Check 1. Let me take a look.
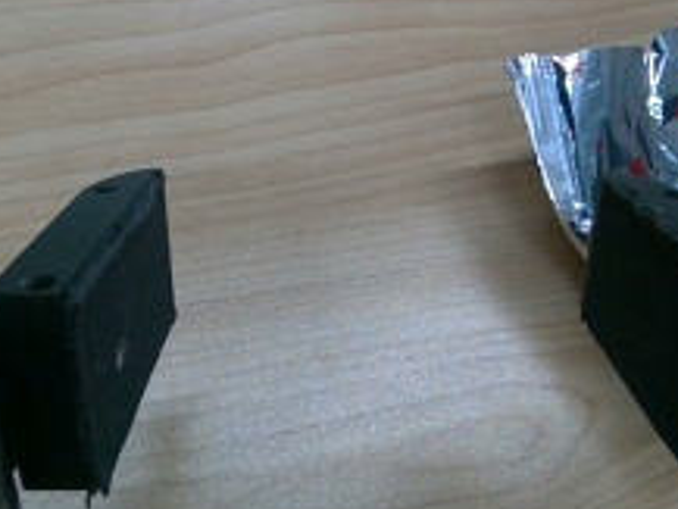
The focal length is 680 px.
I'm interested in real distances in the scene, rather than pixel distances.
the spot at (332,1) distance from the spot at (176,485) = 14.2 cm.
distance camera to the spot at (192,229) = 15.1 cm.
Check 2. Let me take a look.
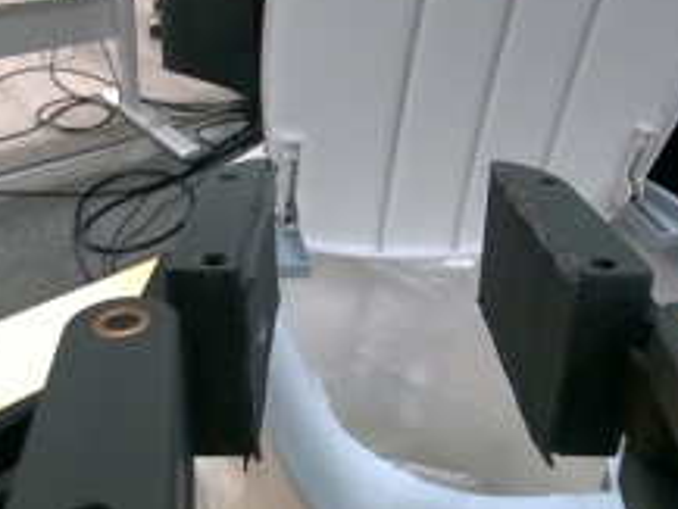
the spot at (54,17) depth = 181.3 cm.
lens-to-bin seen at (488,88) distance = 23.8 cm.
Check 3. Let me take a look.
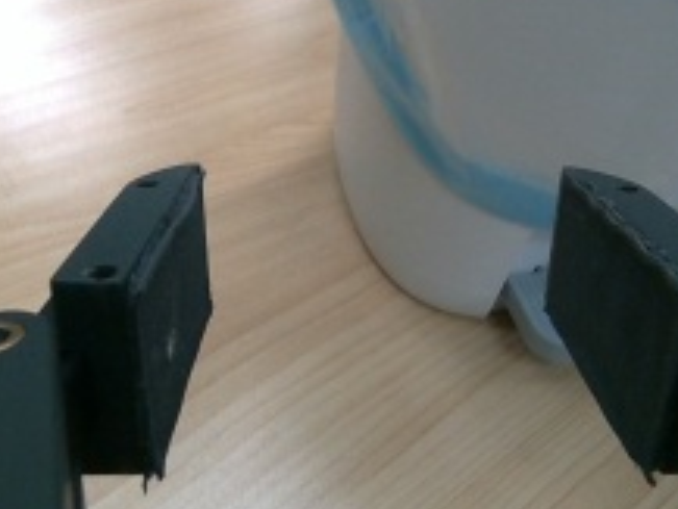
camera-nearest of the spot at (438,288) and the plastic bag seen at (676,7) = The plastic bag seen at (676,7).
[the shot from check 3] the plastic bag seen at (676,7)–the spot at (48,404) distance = 14.9 cm.
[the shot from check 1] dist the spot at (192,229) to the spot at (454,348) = 6.3 cm.
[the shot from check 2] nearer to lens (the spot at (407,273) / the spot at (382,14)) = The spot at (382,14).
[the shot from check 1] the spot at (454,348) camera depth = 14.4 cm.
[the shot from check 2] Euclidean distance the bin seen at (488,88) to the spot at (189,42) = 198.4 cm.
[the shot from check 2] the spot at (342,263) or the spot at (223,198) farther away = The spot at (342,263).
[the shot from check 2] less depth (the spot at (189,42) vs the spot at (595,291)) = The spot at (595,291).
